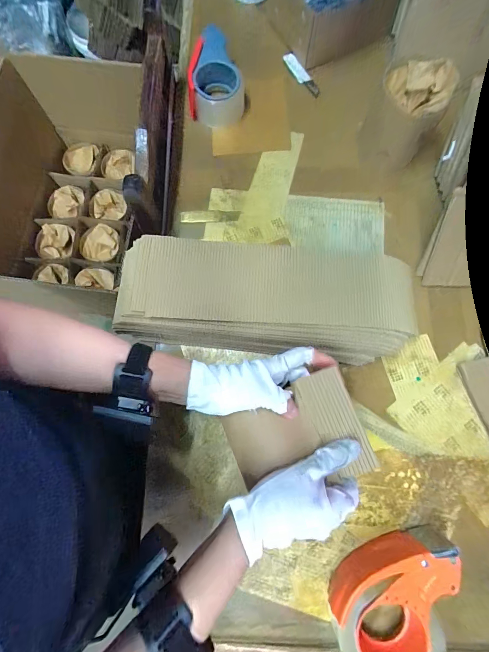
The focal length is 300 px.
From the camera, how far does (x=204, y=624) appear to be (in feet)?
0.801

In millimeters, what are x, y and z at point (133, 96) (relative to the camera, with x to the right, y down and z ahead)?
(-255, -530, 704)

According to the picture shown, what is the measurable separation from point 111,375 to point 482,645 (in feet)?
1.834

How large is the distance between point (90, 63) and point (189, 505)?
2.895ft

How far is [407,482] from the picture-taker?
1.358 ft

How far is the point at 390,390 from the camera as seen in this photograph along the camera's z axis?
44.0 centimetres

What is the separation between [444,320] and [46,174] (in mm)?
1019

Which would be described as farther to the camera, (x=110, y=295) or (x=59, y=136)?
(x=59, y=136)

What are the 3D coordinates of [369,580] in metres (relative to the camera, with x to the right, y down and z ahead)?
(0.141, 0.287, 0.344)

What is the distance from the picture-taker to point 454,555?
345 millimetres

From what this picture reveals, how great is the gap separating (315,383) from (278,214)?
0.994ft

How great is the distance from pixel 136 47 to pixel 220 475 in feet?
4.491

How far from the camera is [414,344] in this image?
1.504 feet

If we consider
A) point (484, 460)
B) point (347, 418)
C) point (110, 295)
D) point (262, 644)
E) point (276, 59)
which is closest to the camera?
point (347, 418)

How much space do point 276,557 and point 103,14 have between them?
150.3 centimetres

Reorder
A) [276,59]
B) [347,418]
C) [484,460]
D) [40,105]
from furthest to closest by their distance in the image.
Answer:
[40,105] → [276,59] → [484,460] → [347,418]

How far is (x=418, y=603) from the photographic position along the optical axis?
336 mm

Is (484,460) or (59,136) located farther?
(59,136)

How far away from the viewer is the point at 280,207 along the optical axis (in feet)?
1.694

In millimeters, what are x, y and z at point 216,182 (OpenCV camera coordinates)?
(-50, -256, 546)

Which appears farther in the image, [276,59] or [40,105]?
[40,105]

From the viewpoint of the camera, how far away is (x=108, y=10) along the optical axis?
3.132ft

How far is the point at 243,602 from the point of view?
0.389 meters
